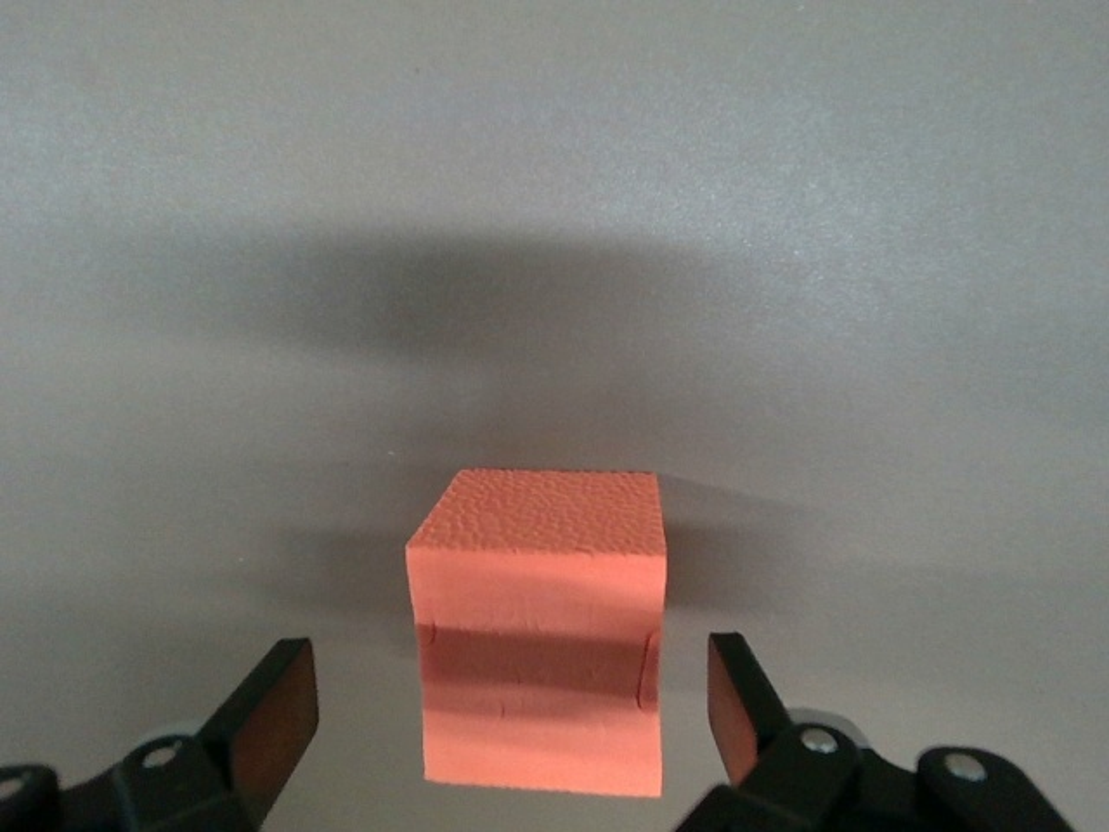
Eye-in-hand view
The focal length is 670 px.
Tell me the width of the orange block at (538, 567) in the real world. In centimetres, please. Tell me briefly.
The orange block at (538, 567) measures 5.4 centimetres across.

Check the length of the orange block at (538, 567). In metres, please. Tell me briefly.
At full length, the orange block at (538, 567) measures close to 0.079 metres.

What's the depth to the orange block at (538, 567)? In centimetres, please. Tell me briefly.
In this image, the depth of the orange block at (538, 567) is roughly 14.5 centimetres.

